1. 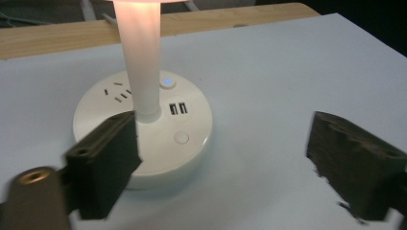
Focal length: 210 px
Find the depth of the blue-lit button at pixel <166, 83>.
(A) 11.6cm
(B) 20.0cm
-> (B)
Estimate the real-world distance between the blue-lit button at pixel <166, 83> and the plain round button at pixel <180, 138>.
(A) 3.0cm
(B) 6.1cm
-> (B)
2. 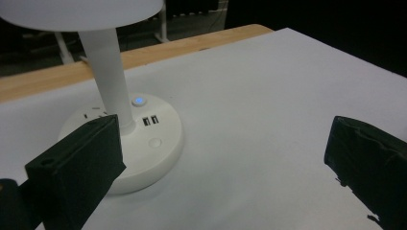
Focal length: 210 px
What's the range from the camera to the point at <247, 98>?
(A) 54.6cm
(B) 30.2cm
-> (B)
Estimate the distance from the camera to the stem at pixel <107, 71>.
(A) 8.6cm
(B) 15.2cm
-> (B)
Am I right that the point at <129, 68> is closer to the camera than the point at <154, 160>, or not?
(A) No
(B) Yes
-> (A)
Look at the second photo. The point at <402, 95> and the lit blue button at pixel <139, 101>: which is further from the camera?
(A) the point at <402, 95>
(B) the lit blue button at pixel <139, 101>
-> (A)
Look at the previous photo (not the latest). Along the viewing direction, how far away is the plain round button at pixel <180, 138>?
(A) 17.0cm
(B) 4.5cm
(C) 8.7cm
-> (A)
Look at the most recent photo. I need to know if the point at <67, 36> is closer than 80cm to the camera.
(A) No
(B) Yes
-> (A)
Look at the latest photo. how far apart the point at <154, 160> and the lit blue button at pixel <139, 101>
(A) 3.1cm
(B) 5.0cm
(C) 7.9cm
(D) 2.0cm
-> (C)
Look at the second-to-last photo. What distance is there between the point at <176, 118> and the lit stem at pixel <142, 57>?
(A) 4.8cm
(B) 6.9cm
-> (B)
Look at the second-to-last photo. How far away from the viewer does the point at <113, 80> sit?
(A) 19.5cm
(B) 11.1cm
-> (A)
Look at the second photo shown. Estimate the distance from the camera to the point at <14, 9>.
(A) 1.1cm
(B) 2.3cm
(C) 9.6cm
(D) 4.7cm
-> (C)
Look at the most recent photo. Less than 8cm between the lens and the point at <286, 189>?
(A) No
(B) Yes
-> (A)
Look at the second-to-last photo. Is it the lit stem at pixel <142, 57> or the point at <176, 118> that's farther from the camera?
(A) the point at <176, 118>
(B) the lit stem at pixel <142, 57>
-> (A)
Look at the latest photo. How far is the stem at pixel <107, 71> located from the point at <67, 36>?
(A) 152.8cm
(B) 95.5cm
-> (A)
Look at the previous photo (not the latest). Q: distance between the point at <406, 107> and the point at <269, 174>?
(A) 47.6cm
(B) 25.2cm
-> (B)
